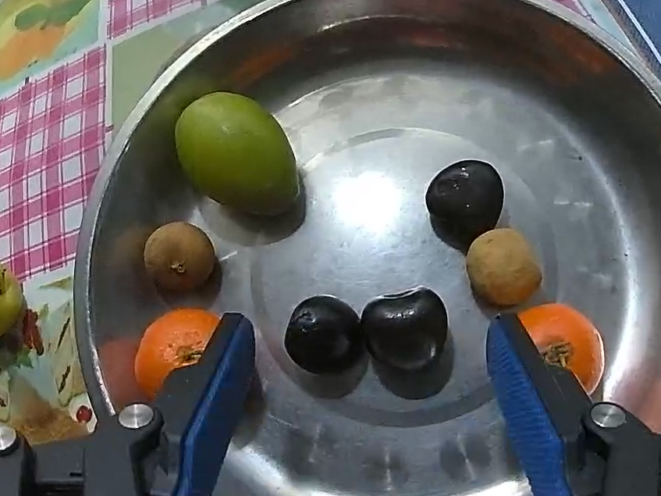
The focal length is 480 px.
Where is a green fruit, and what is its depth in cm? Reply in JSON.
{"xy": [236, 155], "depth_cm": 16.3}
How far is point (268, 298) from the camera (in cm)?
17.6
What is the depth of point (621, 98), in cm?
16.5
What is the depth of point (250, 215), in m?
0.188
